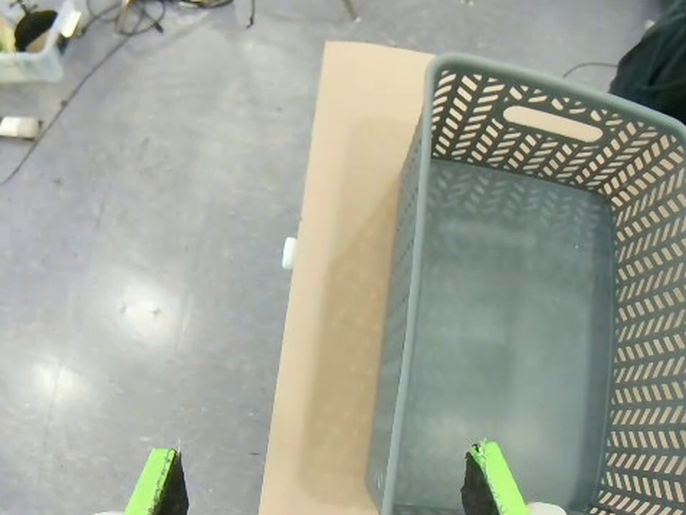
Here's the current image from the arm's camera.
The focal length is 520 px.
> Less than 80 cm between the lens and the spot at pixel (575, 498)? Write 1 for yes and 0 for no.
1
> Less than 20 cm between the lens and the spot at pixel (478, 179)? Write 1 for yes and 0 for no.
0
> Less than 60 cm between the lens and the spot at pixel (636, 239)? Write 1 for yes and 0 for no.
1
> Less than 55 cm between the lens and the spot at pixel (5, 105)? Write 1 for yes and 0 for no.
0
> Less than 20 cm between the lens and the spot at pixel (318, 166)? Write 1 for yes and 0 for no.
0
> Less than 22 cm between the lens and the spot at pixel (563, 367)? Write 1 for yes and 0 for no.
0
